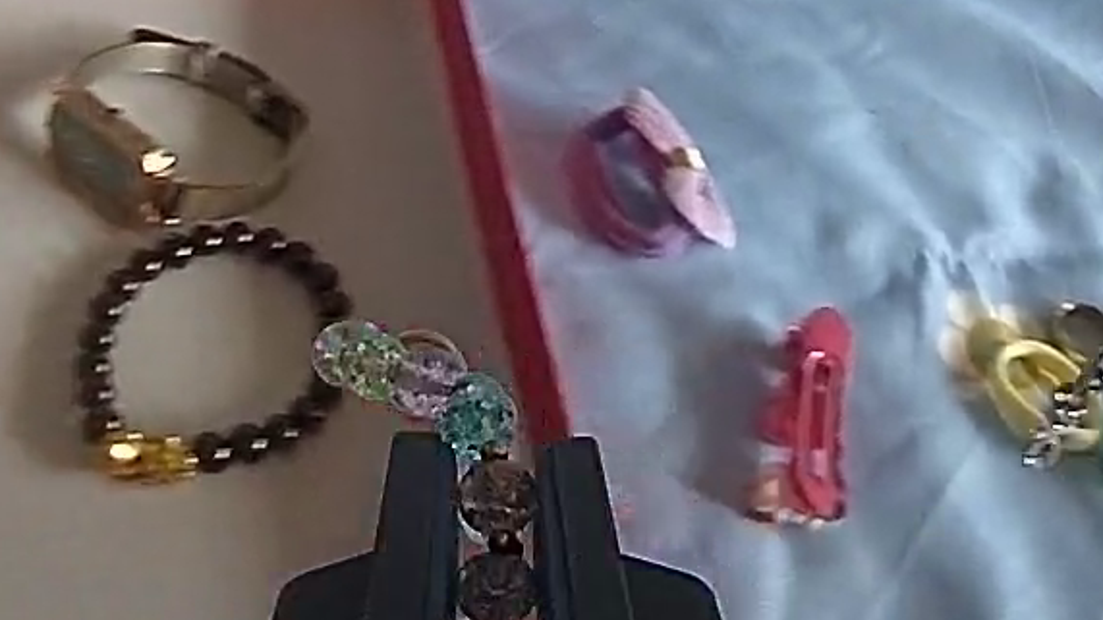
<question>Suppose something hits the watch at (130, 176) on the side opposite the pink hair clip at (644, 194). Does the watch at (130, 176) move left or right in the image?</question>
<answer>Right.</answer>
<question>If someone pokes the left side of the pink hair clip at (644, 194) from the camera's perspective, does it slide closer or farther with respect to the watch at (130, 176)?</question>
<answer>Farther.</answer>
